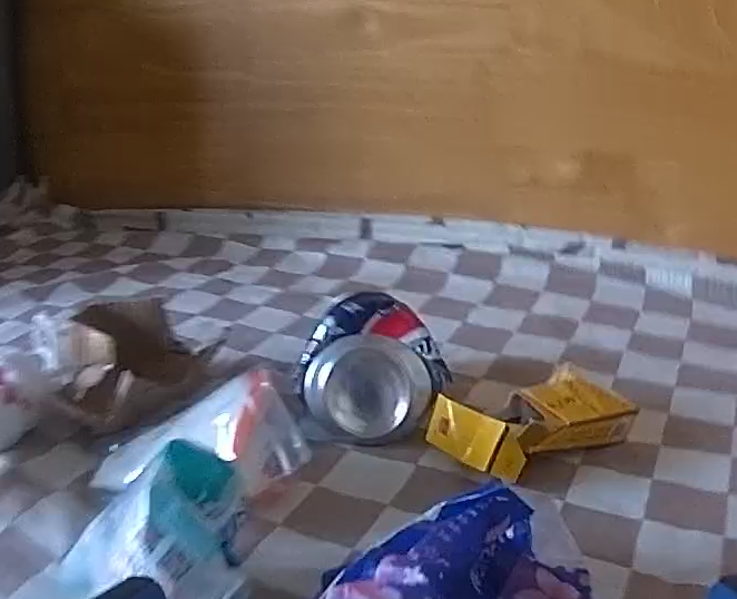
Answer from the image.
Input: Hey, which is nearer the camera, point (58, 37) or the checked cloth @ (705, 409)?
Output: The closer one is the checked cloth @ (705, 409).
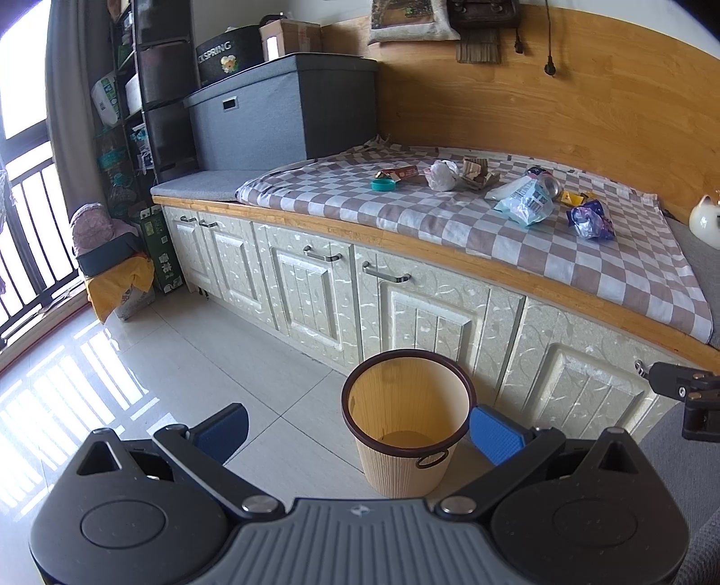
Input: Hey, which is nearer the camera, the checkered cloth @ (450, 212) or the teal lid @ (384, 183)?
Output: The closer one is the checkered cloth.
